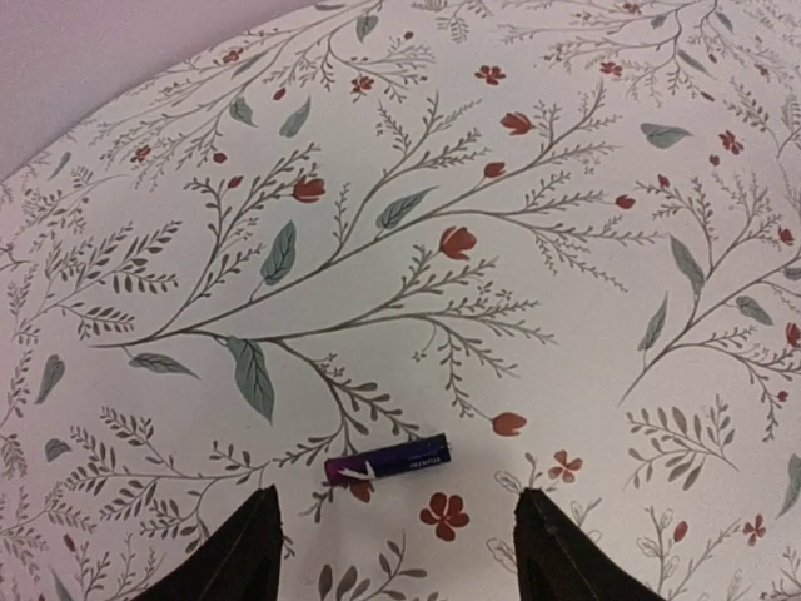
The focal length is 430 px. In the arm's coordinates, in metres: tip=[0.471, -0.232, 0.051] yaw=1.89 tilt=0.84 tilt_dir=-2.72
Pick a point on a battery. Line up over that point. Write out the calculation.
Battery: pixel (413, 456)
Going straight down, the gripper lands at: (414, 496)
Gap right in the picture ≈ 0.001 m
Gap up in the picture ≈ 0.015 m
Picture right, in the arm's axes = (cos(yaw), sin(yaw)) = (cos(1.89), sin(1.89)) = (-0.314, 0.949)
Picture up, in the arm's axes = (-sin(yaw), cos(yaw)) = (-0.949, -0.314)
Move = gap right × picture right + gap up × picture up = 0.001 × (-0.314, 0.949) + 0.015 × (-0.949, -0.314) = (-0.015, -0.004) m
Target = tip + move = (0.471, -0.232) + (-0.015, -0.004) = (0.456, -0.236) m
Length of the move = √((-0.015)² + (-0.004)²) = 0.016 m
Lined up to begin with (within 0.02 m)? 0.016 < 0.02, so yes
